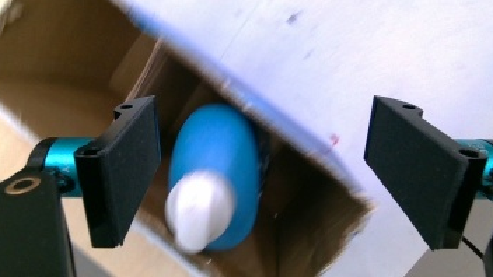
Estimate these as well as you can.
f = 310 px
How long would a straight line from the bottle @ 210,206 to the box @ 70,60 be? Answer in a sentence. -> Measured in 3D, the distance from the bottle @ 210,206 to the box @ 70,60 is 21.2cm.
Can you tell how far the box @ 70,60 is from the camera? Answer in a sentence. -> In camera coordinates, the box @ 70,60 has a depth of 27.2cm.
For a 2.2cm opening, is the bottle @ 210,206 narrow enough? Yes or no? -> no
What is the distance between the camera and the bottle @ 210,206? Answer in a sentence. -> From the lens, the bottle @ 210,206 is about 13.6cm away.
